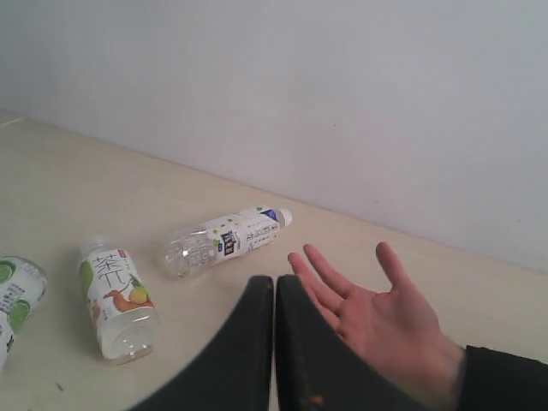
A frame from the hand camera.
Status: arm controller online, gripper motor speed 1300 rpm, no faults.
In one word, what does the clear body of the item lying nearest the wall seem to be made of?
Plastic

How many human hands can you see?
One hand

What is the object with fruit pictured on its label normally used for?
It is a bottle, normally used for holding a drink.

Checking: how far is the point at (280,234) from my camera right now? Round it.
From the lens, the point at (280,234) is about 70cm away.

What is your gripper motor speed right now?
My gripper motor speed is 1300 rpm.

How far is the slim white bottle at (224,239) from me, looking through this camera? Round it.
The slim white bottle at (224,239) has a depth from the camera of 58cm.

